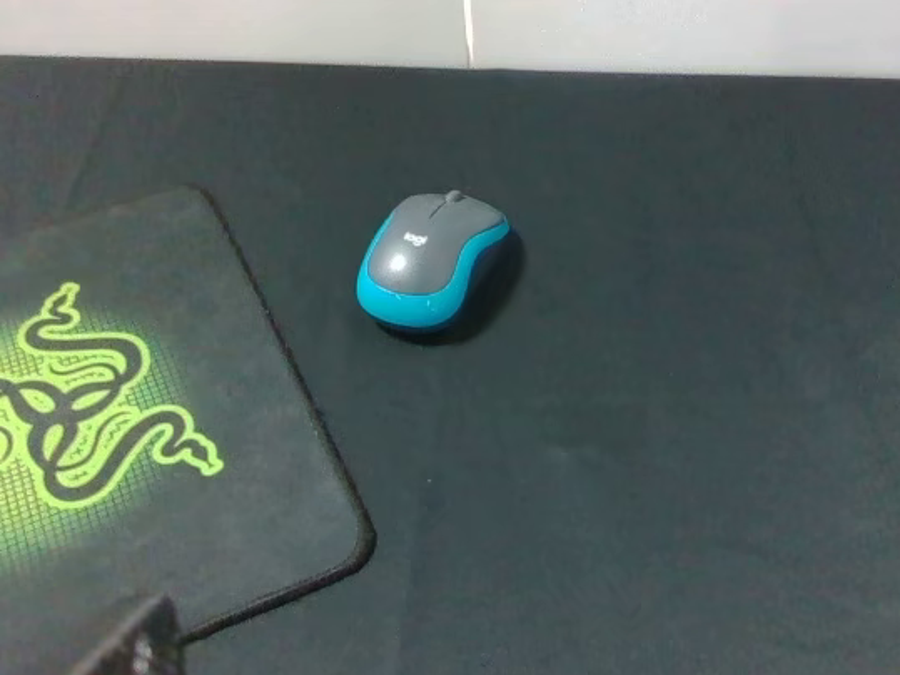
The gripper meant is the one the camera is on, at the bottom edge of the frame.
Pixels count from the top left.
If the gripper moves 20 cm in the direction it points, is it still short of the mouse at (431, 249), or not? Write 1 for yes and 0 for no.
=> 1
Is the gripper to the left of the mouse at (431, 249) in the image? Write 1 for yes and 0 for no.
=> 0
